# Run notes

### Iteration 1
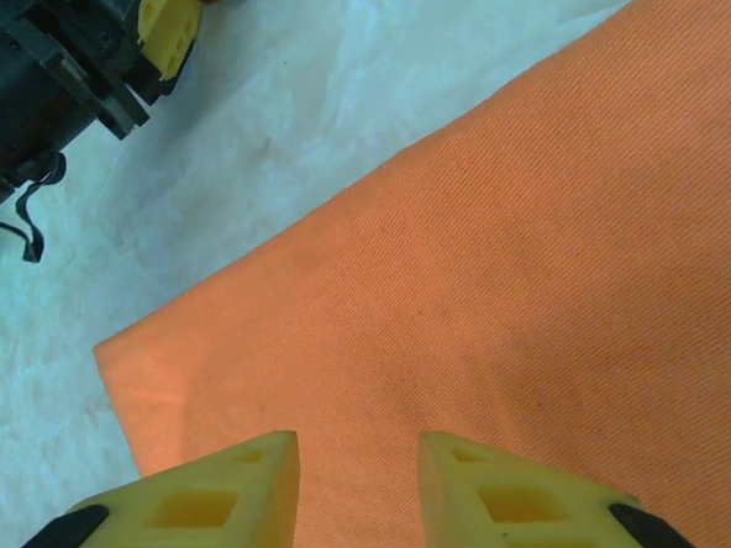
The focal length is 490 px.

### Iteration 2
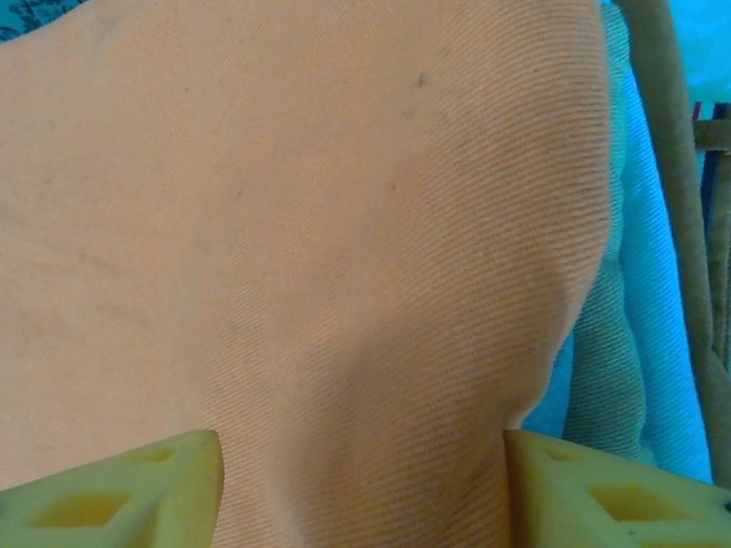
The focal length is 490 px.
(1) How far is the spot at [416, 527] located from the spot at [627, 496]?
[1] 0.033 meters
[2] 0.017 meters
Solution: [1]
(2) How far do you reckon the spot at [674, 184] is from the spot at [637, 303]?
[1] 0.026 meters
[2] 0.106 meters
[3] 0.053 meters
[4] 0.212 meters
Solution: [3]
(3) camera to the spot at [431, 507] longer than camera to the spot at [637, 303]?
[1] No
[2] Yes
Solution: [1]
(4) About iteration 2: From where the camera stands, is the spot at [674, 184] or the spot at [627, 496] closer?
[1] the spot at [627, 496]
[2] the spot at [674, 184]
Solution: [1]
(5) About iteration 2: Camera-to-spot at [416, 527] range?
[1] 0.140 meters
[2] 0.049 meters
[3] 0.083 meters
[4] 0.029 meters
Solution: [3]
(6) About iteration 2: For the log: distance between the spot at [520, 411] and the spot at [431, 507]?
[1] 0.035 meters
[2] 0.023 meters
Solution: [2]
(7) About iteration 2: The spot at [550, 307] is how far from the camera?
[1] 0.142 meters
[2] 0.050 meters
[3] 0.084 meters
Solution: [3]
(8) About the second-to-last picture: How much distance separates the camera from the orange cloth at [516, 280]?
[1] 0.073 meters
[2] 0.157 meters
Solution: [2]
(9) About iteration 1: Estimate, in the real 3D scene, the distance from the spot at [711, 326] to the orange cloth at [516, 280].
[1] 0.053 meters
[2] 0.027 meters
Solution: [1]
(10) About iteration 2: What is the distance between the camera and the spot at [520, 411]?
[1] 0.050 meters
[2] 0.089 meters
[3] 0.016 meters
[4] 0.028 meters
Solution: [2]
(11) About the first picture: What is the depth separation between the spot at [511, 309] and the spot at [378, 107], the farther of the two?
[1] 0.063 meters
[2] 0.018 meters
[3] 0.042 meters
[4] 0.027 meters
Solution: [1]
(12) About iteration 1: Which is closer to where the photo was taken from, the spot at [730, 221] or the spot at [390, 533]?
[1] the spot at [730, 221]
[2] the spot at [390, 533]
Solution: [1]
